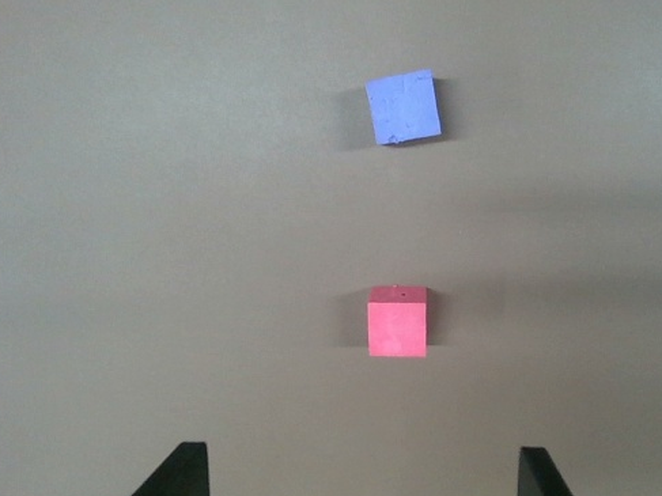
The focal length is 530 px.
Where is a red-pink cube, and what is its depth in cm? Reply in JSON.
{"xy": [398, 320], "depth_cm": 54.1}
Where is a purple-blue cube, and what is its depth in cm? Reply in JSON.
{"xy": [404, 106], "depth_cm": 48.8}
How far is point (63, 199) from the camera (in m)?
0.580
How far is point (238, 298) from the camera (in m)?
0.601
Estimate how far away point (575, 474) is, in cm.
63.8
